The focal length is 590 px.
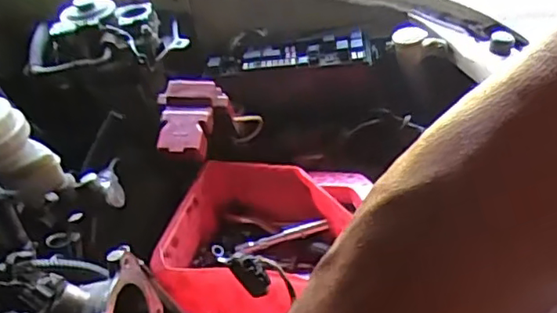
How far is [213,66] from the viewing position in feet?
2.629

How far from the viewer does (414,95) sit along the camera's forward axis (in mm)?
799

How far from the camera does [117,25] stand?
739 millimetres

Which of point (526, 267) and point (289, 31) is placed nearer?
point (526, 267)

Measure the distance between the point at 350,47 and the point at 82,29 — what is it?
32.3cm

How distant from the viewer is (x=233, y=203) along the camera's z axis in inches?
31.83

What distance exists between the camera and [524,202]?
21.2 centimetres

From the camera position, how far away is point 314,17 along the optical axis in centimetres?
83.6

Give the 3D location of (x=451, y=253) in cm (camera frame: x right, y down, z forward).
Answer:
(6.8, 3.8, 22.3)

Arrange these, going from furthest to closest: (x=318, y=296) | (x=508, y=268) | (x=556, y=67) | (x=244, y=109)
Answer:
(x=244, y=109) → (x=318, y=296) → (x=508, y=268) → (x=556, y=67)

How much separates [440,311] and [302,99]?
0.581 m

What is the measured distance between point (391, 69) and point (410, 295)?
57.6cm

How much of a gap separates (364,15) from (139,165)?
14.35 inches

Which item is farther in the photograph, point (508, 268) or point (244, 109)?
point (244, 109)

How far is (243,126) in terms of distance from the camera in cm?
78.2

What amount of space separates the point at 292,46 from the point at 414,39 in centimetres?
16.2

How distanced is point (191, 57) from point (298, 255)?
29.1 cm

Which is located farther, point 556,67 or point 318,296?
point 318,296

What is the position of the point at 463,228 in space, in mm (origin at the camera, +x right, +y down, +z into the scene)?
(71, 28, 220)

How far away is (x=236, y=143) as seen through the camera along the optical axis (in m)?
0.802

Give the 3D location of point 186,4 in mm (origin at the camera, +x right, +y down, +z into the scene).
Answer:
(-124, -210, 851)

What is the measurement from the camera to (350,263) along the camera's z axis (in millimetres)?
242

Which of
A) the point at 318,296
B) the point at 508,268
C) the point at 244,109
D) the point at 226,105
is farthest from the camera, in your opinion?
the point at 244,109
